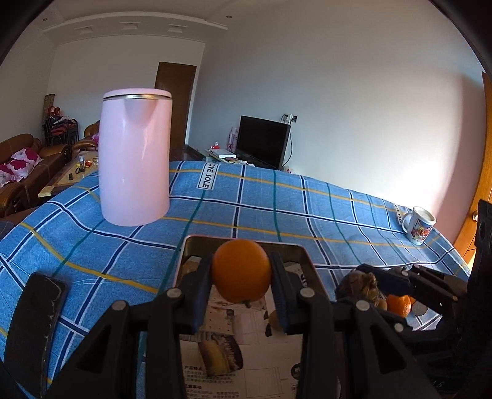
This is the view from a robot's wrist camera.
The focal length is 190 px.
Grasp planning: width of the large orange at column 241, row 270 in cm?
roughly 3.3 centimeters

